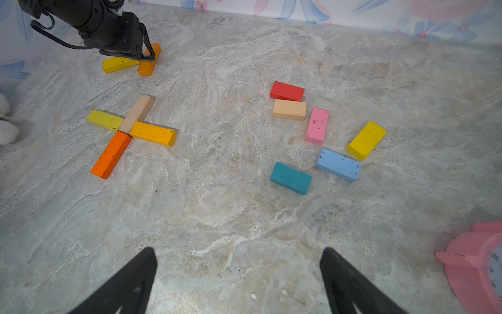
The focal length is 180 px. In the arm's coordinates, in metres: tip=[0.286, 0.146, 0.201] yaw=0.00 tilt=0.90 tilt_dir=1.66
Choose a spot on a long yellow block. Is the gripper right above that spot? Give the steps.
Long yellow block: at (104, 119)
Spot straight below the gripper: (254, 248)
Offset right in the image ≈ -0.307 m
Offset up in the image ≈ 0.225 m
Image right, in the arm's axes = (cos(yaw), sin(yaw)) = (cos(0.00), sin(0.00)) = (1.000, 0.000)
Image up, in the arm's axes = (-sin(yaw), cos(yaw)) = (0.000, 1.000)
Move = offset right * image right + offset up * image up = -0.307 * (1.000, 0.000) + 0.225 * (0.000, 1.000) = (-0.307, 0.225) m
Goal = tip + move = (0.286, 0.146) + (-0.307, 0.225) = (-0.021, 0.371) m
Distance to move = sqrt((-0.307)^2 + 0.225^2) = 0.381 m
Lined up (within 0.02 m)? 0.381 >= 0.02, so no
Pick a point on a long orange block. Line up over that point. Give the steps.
Long orange block: at (111, 155)
Spot straight below the gripper: (254, 248)
Offset right in the image ≈ -0.268 m
Offset up in the image ≈ 0.148 m
Image right, in the arm's axes = (cos(yaw), sin(yaw)) = (cos(0.00), sin(0.00)) = (1.000, 0.000)
Image up, in the arm's axes = (-sin(yaw), cos(yaw)) = (0.000, 1.000)
Move = offset right * image right + offset up * image up = -0.268 * (1.000, 0.000) + 0.148 * (0.000, 1.000) = (-0.268, 0.148) m
Goal = tip + move = (0.286, 0.146) + (-0.268, 0.148) = (0.018, 0.294) m
Distance to move = sqrt((-0.268)^2 + 0.148^2) = 0.306 m
Lined up already (within 0.02 m)? 0.306 >= 0.02, so no
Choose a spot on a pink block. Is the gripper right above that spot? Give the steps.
Pink block: at (317, 125)
Spot straight below the gripper: (254, 248)
Offset right in the image ≈ 0.117 m
Offset up in the image ≈ 0.184 m
Image right, in the arm's axes = (cos(yaw), sin(yaw)) = (cos(0.00), sin(0.00)) = (1.000, 0.000)
Image up, in the arm's axes = (-sin(yaw), cos(yaw)) = (0.000, 1.000)
Move = offset right * image right + offset up * image up = 0.117 * (1.000, 0.000) + 0.184 * (0.000, 1.000) = (0.117, 0.184) m
Goal = tip + move = (0.286, 0.146) + (0.117, 0.184) = (0.403, 0.330) m
Distance to move = sqrt(0.117^2 + 0.184^2) = 0.218 m
Lined up (within 0.02 m)? 0.218 >= 0.02, so no
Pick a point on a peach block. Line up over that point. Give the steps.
Peach block: at (289, 109)
Spot straight below the gripper: (254, 248)
Offset right in the image ≈ 0.073 m
Offset up in the image ≈ 0.220 m
Image right, in the arm's axes = (cos(yaw), sin(yaw)) = (cos(0.00), sin(0.00)) = (1.000, 0.000)
Image up, in the arm's axes = (-sin(yaw), cos(yaw)) = (0.000, 1.000)
Move = offset right * image right + offset up * image up = 0.073 * (1.000, 0.000) + 0.220 * (0.000, 1.000) = (0.073, 0.220) m
Goal = tip + move = (0.286, 0.146) + (0.073, 0.220) = (0.359, 0.366) m
Distance to move = sqrt(0.073^2 + 0.220^2) = 0.232 m
Lined up already (within 0.02 m)? 0.232 >= 0.02, so no
